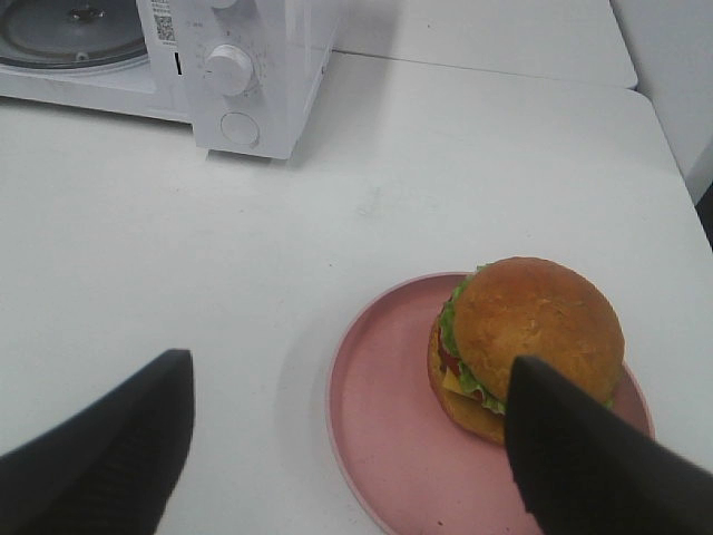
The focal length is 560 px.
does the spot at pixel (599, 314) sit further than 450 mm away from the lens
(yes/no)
No

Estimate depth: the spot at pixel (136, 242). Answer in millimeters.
467 mm

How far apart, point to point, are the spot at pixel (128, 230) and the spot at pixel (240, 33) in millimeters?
187 mm

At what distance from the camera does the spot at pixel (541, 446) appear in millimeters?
105 mm

